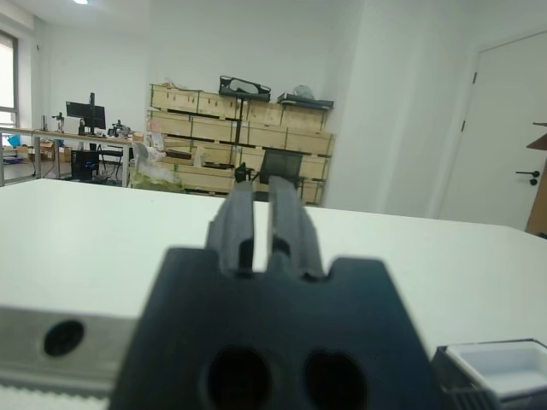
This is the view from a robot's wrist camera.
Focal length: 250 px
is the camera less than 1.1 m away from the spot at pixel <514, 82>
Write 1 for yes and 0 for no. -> 0
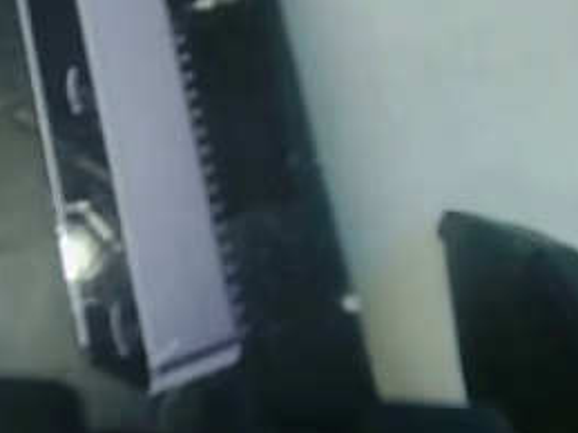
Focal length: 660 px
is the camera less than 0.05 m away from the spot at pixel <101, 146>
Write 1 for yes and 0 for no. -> 0
